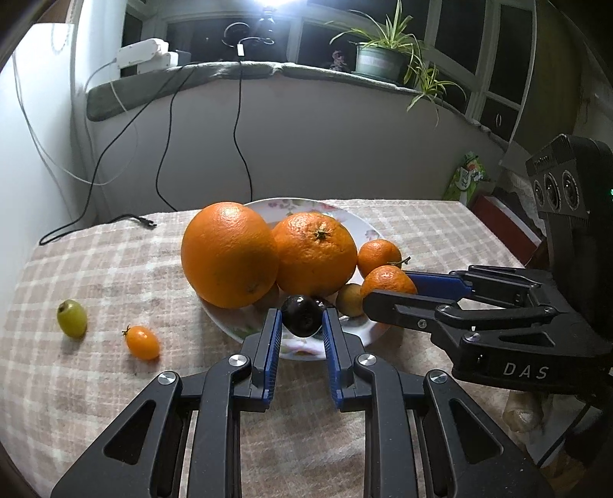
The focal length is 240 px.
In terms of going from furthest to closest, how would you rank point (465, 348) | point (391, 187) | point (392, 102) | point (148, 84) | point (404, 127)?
point (391, 187)
point (404, 127)
point (392, 102)
point (148, 84)
point (465, 348)

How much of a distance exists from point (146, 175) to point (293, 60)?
3.277 ft

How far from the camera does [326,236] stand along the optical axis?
173 mm

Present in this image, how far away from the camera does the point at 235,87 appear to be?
0.383 m

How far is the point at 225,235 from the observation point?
12.7 centimetres

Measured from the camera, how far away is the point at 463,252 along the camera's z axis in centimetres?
29.5

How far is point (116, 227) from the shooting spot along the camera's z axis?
0.237 metres

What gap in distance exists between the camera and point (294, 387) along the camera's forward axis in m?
0.148

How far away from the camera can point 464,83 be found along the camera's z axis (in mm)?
1163

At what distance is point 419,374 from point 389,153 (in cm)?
63.7

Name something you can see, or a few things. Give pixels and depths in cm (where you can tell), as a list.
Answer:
- dark plum (303, 314): 12.0 cm
- orange cherry tomato (143, 341): 13.5 cm
- desk (115, 268): 19.4 cm
- green grape (72, 318)
- floral plate (299, 347): 14.4 cm
- small yellowish fruit (349, 299): 16.8 cm

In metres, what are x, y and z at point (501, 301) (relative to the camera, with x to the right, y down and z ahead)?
(0.135, 0.032, 0.116)

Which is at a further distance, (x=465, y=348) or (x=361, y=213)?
(x=361, y=213)

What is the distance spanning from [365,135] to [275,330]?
2.001 feet

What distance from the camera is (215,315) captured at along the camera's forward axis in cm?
14.5

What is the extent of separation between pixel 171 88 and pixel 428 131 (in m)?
0.720

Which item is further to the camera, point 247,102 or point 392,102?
point 392,102

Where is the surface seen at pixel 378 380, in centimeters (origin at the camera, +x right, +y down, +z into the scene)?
(2.5, 4.2, 6.8)
